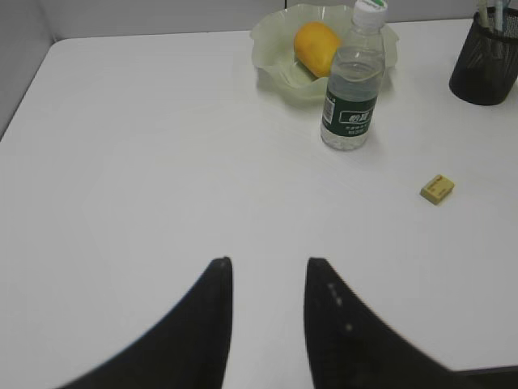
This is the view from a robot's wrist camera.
Q1. Would you mind estimating how wide the yellow eraser is, in centimeters? Just the number.
A1. 2.2

Q2. So how long's the yellow eraser, in centimeters? Just the number.
A2. 3.2

